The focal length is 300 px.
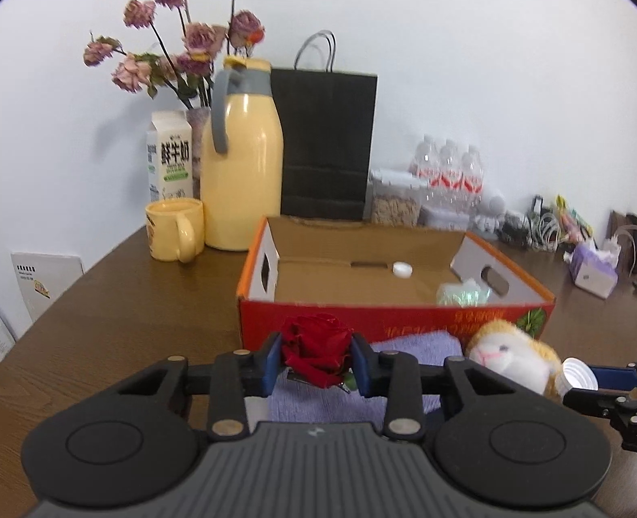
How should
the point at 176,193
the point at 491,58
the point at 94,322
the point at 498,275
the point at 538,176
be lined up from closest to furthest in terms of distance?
the point at 94,322 → the point at 498,275 → the point at 176,193 → the point at 491,58 → the point at 538,176

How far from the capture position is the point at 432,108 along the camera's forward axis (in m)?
0.63

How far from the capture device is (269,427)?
2.31 inches

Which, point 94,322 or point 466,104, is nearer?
point 94,322

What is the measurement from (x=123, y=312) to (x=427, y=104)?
73.5 cm

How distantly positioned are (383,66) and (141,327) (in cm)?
69.6

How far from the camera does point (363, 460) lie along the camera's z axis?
1.92 inches

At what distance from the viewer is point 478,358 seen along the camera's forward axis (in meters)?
0.17

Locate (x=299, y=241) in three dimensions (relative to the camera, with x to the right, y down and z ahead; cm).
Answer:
(-2.7, -2.6, 44.2)

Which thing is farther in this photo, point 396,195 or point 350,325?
point 396,195

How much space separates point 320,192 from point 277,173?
136 millimetres

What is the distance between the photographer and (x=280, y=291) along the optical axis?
14.69 inches

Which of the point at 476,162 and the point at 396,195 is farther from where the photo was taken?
the point at 476,162

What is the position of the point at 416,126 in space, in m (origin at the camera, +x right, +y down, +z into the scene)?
(0.236, -0.319, 0.651)

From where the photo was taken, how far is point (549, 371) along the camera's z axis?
14.9 cm

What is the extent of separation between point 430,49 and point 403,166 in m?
0.32

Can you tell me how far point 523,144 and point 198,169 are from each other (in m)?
0.84

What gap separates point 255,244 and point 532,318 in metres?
0.31

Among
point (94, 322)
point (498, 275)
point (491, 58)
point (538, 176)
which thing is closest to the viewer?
point (94, 322)

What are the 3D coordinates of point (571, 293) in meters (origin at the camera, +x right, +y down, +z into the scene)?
(0.499, 0.064, 0.437)

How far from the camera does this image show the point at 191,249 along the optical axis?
38.9cm

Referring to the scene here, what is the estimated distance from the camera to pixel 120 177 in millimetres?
648

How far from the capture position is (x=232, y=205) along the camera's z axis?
1.471 feet
